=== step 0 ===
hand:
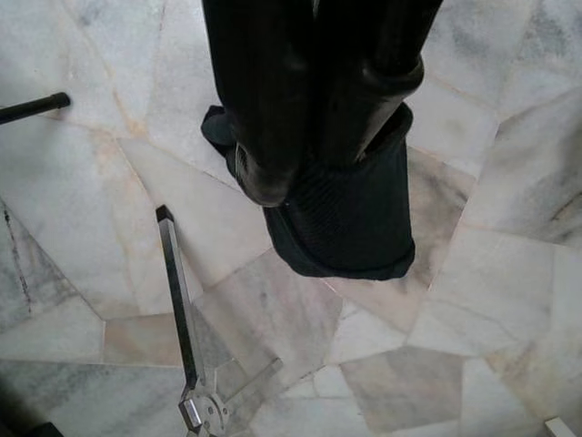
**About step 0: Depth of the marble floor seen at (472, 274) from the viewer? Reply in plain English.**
The distance between the lens and the marble floor seen at (472, 274) is 76 centimeters.

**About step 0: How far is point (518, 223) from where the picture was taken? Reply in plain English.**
The range from the camera to point (518, 223) is 73 centimeters.

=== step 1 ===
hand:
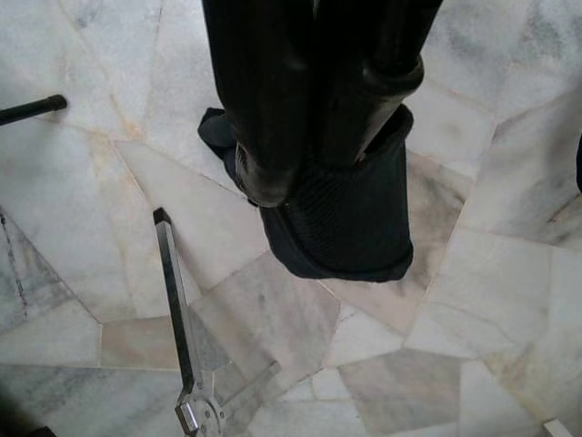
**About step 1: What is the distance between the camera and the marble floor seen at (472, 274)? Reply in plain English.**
The range from the camera to the marble floor seen at (472, 274) is 76 centimeters.

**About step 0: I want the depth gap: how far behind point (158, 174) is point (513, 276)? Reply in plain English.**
The additional distance from the camera to point (513, 276), beyond point (158, 174), is 12 centimeters.

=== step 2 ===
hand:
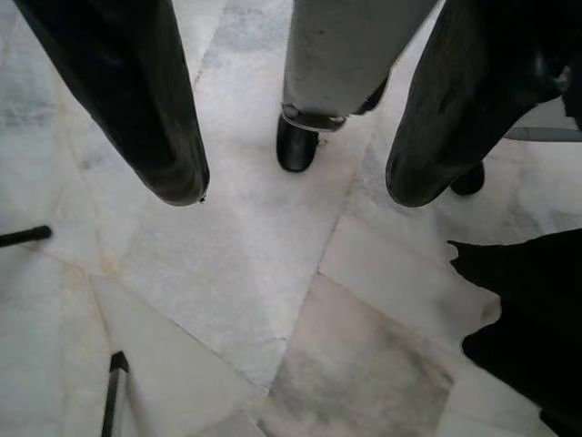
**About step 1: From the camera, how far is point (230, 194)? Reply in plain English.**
The z-distance from the camera to point (230, 194) is 66 centimeters.

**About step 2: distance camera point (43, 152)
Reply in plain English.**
From where the picture was taken, point (43, 152) is about 61 centimeters away.

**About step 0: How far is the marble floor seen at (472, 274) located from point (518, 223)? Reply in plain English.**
From the marble floor seen at (472, 274) to point (518, 223) it is 13 centimeters.

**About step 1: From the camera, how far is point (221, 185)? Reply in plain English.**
The camera sees point (221, 185) at a depth of 66 centimeters.

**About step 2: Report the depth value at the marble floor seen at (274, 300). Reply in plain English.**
The photo places the marble floor seen at (274, 300) at a depth of 62 centimeters.

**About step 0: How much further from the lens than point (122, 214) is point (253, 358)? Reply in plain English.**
From the viewpoint, point (253, 358) is farther than point (122, 214) by approximately 12 centimeters.

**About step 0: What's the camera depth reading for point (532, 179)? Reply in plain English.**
The depth of point (532, 179) is 70 centimeters.

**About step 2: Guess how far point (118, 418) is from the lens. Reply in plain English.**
Point (118, 418) appears at a camera distance of 59 centimeters.

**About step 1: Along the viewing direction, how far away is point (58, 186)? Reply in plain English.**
The camera is separated from point (58, 186) by 64 centimeters.

